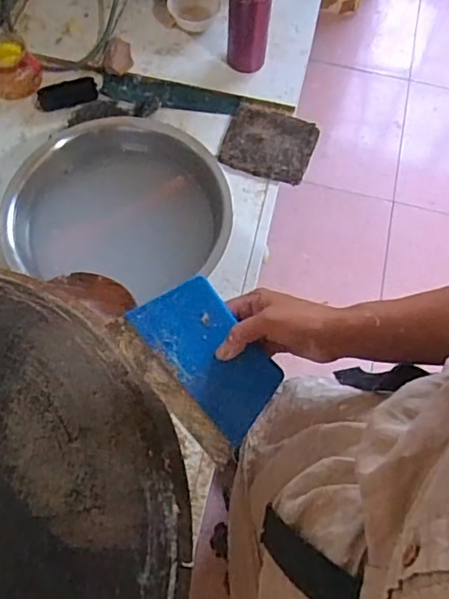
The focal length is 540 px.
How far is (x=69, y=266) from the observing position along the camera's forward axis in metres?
0.864

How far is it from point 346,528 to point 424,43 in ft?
6.335

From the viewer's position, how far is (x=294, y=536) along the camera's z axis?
17.27 inches

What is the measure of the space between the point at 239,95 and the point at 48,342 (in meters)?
0.671

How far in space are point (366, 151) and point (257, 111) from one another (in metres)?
0.780

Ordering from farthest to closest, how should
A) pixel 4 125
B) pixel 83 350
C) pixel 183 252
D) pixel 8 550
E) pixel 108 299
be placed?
1. pixel 4 125
2. pixel 183 252
3. pixel 108 299
4. pixel 83 350
5. pixel 8 550

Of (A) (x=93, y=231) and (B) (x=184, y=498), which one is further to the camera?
(A) (x=93, y=231)

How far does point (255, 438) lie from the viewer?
0.623m

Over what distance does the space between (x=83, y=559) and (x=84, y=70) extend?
87.5 cm

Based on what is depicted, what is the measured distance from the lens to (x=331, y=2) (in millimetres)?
1762

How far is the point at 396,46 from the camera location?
1.833 m

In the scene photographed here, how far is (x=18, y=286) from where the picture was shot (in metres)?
0.594

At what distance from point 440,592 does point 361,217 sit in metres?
1.430

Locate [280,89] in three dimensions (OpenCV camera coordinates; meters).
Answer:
(0.110, -0.417, 1.036)

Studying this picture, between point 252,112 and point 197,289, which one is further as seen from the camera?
point 252,112

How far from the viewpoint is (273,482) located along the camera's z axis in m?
0.550

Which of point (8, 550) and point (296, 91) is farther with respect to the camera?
point (296, 91)

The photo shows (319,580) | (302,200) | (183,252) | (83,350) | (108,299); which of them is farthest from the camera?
(302,200)

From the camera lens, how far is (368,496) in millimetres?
347

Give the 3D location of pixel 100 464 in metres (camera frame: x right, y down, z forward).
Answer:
(-0.115, 0.151, 0.527)

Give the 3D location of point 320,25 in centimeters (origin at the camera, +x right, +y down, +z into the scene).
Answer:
(32.9, -93.9, 177.1)

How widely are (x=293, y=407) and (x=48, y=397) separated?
0.822 ft

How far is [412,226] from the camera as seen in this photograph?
158.1cm
